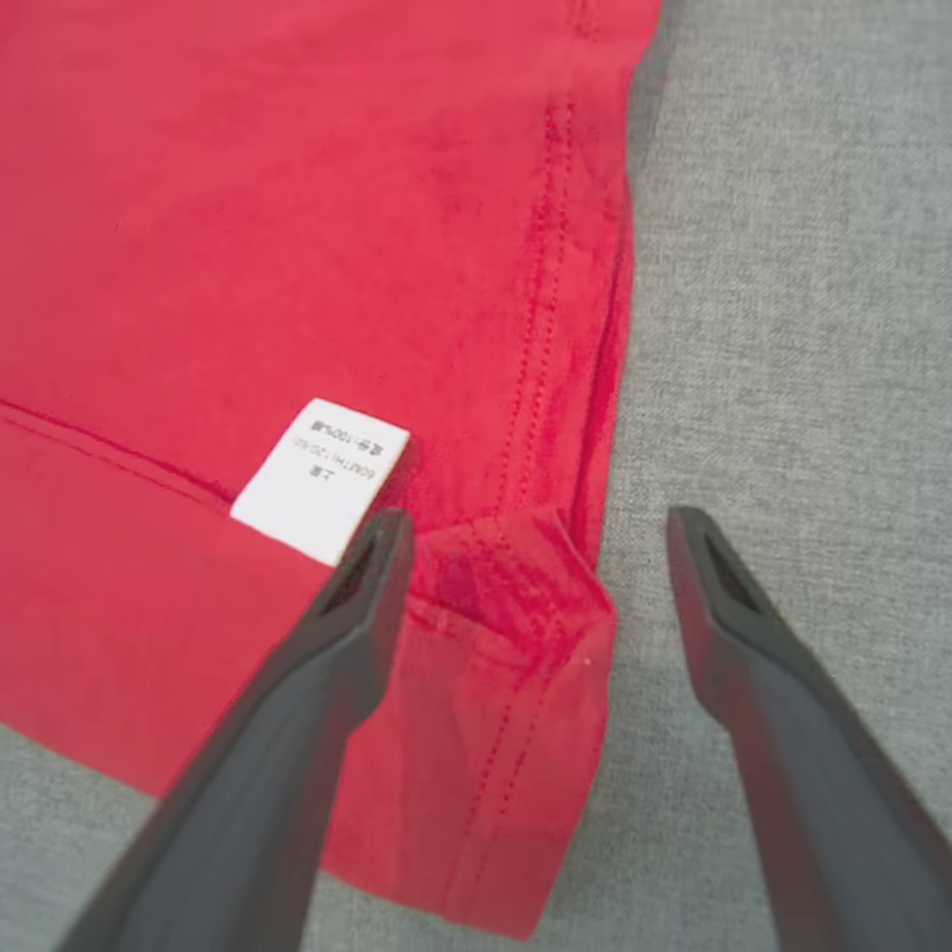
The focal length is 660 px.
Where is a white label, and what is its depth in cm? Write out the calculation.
Position in the image: (324, 480)
Opposite edges: (280, 541), (358, 411)
Apparent size = sqrt((358 - 280)^2 + (541 - 411)^2) = 152 px
True size: about 3.2 cm
Depth = focal length * true size / apparent size = 660 * 3.2 / 152 = 13.9 cm
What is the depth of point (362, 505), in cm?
13.3
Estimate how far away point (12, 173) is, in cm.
17.1
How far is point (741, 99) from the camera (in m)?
0.15
